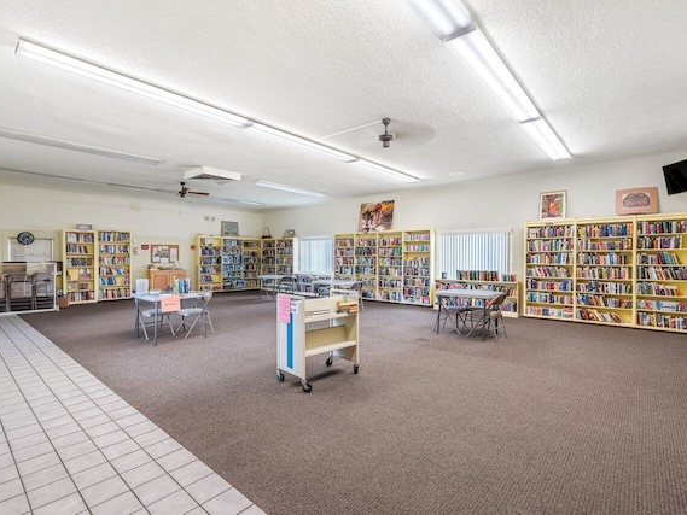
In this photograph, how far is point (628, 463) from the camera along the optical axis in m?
2.41

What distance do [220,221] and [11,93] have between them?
31.6ft

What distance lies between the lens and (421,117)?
4.78 m

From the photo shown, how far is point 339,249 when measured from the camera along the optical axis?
38.1 feet

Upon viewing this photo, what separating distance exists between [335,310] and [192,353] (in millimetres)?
2323

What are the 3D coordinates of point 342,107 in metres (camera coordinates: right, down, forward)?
(-0.02, -1.87, 4.42)

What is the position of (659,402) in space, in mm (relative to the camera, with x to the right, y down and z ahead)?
(2974, 1367, 3421)

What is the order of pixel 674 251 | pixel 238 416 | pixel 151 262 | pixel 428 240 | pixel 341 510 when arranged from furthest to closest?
pixel 151 262, pixel 428 240, pixel 674 251, pixel 238 416, pixel 341 510

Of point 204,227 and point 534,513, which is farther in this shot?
point 204,227

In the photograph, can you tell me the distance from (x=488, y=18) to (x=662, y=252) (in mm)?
6139

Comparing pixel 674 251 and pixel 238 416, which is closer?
pixel 238 416

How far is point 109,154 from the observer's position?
615cm

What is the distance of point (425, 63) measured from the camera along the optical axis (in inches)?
135

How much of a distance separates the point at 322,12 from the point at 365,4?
328mm

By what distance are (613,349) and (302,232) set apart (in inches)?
387

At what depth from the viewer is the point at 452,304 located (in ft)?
29.6

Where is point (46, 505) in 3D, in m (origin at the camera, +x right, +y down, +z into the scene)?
(-1.68, 1.41, 1.95)

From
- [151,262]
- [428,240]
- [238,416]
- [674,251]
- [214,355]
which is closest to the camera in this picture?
[238,416]

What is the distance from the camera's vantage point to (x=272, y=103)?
4289 millimetres

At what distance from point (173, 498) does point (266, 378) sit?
198 cm

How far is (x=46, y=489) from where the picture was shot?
2.09 meters

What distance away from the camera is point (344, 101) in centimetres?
426

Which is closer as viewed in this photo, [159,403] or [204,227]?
[159,403]
